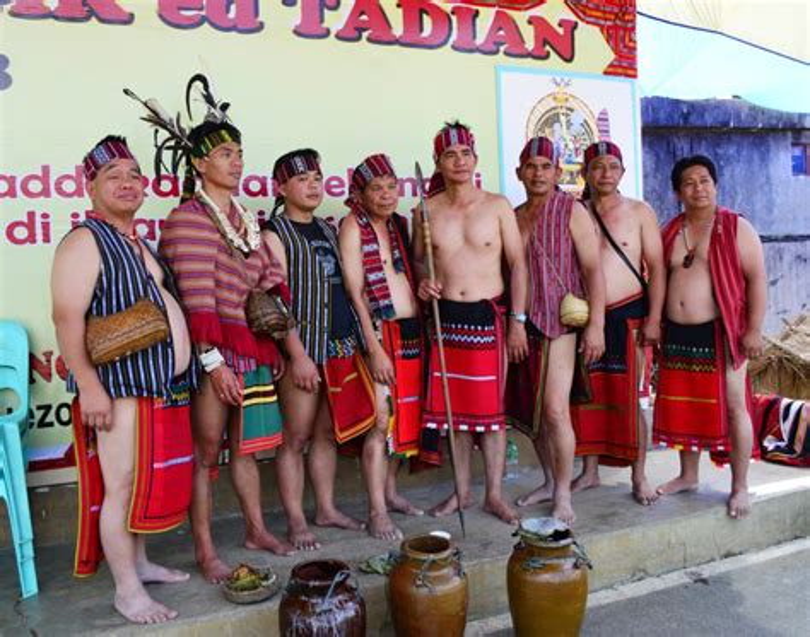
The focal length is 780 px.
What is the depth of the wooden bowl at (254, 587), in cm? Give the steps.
Endpoints: (222, 585), (279, 585)
Real size ≈ 23.6 cm
Size in pixels = 279 - 222 = 57 px
Distance from the camera = focal length * real size / size in pixels = 780 * 23.6 / 57 = 322.9 cm
